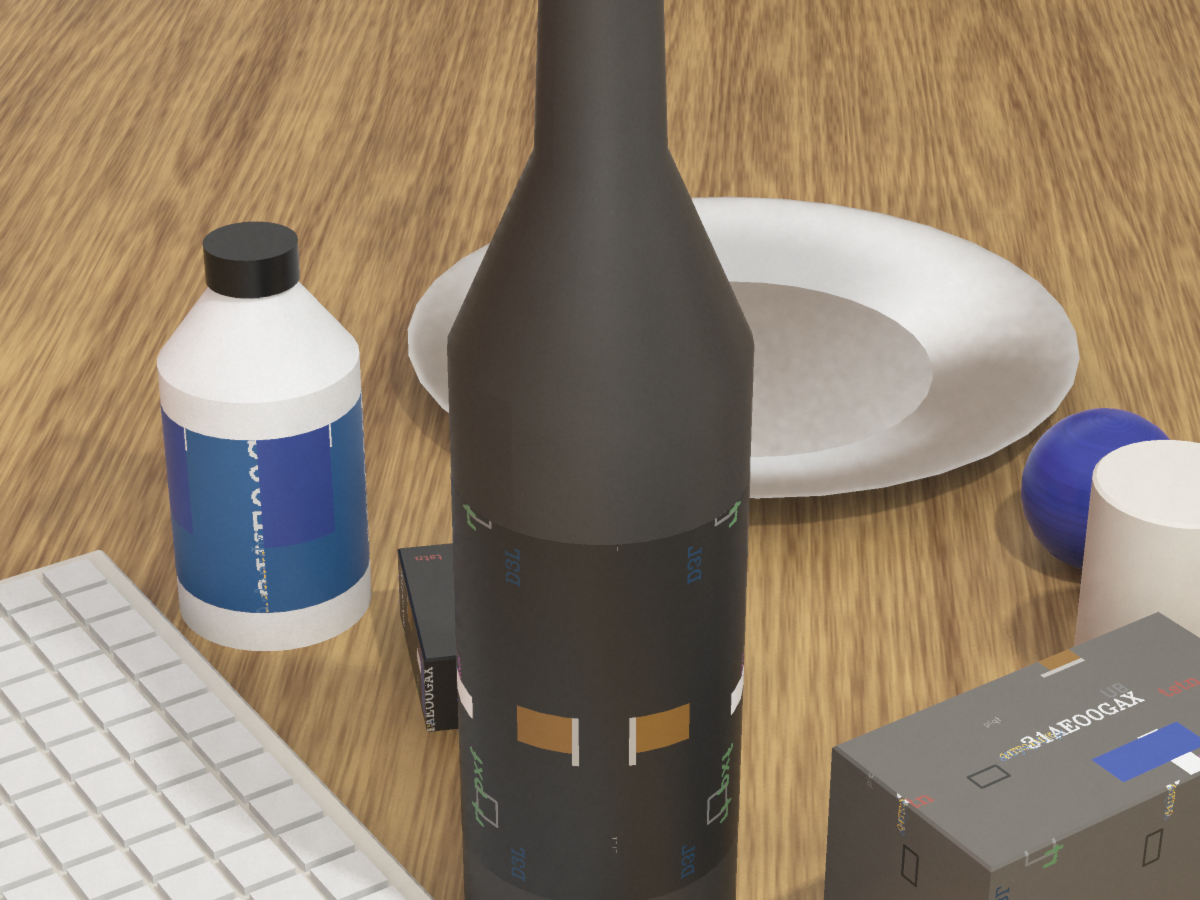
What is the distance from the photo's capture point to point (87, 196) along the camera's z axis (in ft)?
3.86

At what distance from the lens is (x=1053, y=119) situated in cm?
126.1

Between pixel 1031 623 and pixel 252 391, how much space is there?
0.27 meters

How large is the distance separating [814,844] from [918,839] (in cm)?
11.4

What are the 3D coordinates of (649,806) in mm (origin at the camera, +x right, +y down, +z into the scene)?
(13, 92, 661)

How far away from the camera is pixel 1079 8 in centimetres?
140.2

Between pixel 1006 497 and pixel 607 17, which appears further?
pixel 1006 497

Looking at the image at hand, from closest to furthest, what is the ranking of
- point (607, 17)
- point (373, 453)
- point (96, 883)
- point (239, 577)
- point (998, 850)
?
point (607, 17) < point (998, 850) < point (96, 883) < point (239, 577) < point (373, 453)

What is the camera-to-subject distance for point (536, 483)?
616 mm

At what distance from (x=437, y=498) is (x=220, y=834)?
0.744ft

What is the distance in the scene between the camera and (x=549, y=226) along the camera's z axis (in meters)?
0.60

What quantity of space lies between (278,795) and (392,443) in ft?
0.80

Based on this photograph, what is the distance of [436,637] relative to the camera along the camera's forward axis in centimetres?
80.7

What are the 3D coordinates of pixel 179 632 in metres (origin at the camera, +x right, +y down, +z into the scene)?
(-0.137, 0.059, 0.837)

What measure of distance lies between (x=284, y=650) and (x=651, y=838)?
8.71 inches

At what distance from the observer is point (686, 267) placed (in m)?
0.61

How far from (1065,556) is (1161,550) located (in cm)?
11.9

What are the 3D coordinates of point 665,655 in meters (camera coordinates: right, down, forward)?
(0.016, 0.051, 0.640)

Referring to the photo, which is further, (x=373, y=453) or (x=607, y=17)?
(x=373, y=453)

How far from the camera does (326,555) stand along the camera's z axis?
84.1 centimetres

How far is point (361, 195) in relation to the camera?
1179mm

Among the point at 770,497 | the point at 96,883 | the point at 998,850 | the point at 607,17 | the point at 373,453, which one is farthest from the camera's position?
the point at 373,453

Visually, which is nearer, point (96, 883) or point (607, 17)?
point (607, 17)
